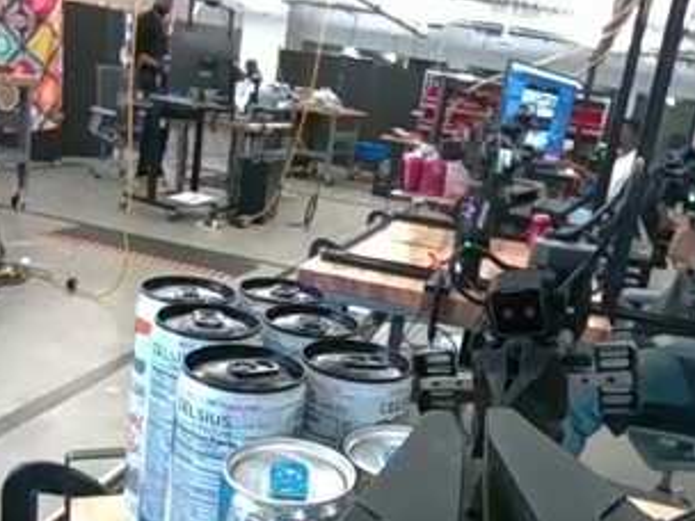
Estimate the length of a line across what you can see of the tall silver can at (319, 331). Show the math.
True span ≈ 4.7 cm
Edges: (266, 331), (355, 331)
Span in pixels = 355 - 266 = 89 px
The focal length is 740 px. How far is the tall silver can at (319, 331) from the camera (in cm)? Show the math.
Depth = focal length * true span / span in pixels = 740 * 4.7 / 89 = 39.1 cm
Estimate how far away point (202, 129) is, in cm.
580.0
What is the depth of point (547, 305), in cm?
60.9
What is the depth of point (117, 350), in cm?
348.5
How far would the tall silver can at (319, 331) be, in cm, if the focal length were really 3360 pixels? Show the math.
Depth = focal length * true span / span in pixels = 3360 * 4.7 / 89 = 177.4 cm
